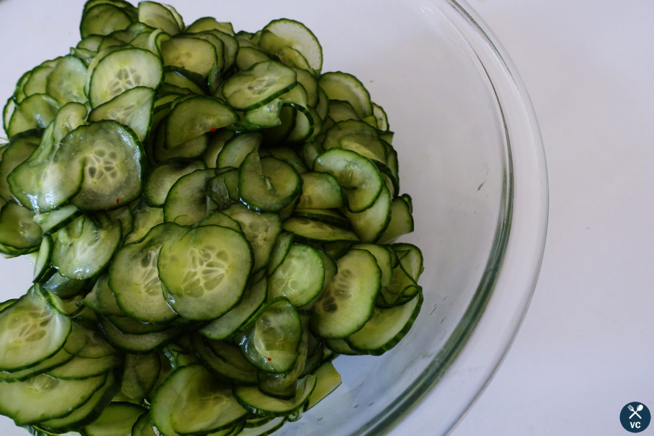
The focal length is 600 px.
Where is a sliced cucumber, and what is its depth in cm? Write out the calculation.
Position in the image: (144, 275)
Endpoints: (135, 318), (154, 227)
Size in the image = √((154 − 135)² + (318 − 227)²) = 93 px
True size ≈ 4.0 cm
Depth = focal length × true size / size in the image = 600 × 4.0 / 93 = 25.8 cm
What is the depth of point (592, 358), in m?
0.35
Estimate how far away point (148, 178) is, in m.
0.28
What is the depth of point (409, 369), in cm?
30.0
